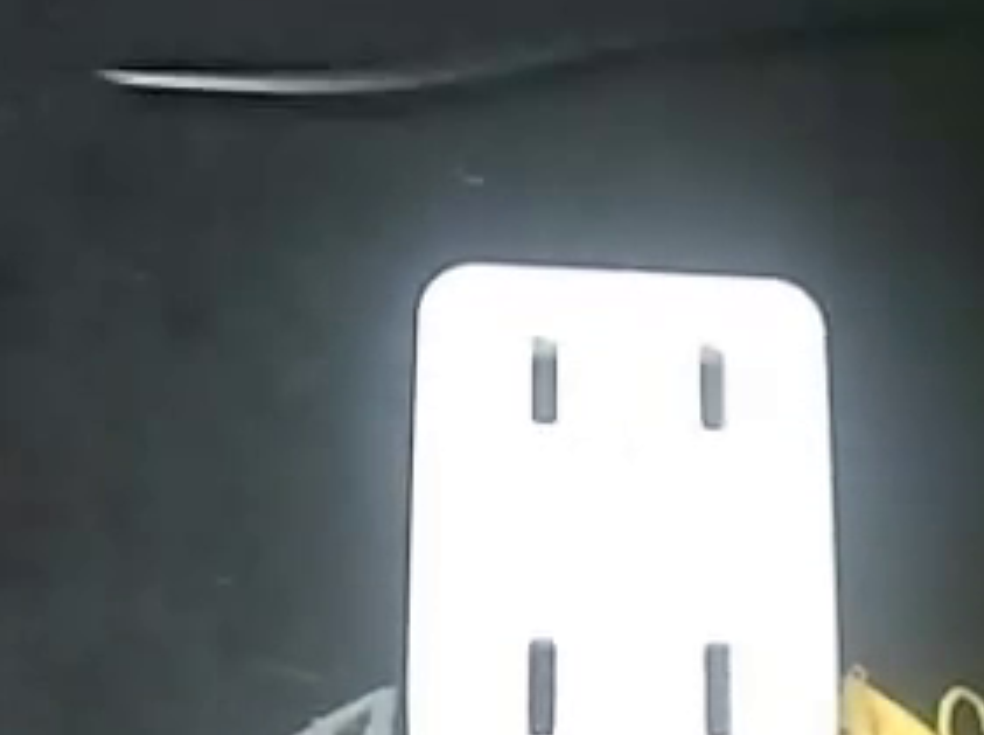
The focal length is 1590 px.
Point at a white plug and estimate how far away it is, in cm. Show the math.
Pixel: (621, 505)
Endpoints: (407, 675), (835, 675)
Size in pixels = 835 - 407 = 428 px
Real size ~ 3.3 cm
Depth = focal length * real size / size in pixels = 1590 * 3.3 / 428 = 12.3 cm
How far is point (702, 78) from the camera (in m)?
0.200
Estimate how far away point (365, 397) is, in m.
0.209
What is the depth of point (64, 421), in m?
0.212
